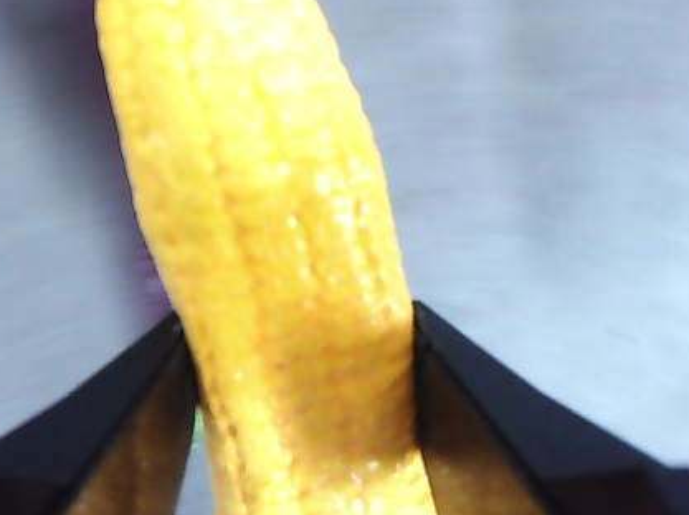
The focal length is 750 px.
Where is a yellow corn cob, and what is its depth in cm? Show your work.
Location: (260, 182)
Edges: (149, 245), (385, 192)
Apparent span = sqrt((385 - 149)^2 + (245 - 192)^2) = 242 px
Real span: about 5.6 cm
Distance = focal length * real span / apparent span = 750 * 5.6 / 242 = 17.4 cm
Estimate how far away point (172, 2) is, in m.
0.157
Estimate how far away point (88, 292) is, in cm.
26.4
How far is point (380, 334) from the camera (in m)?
0.171
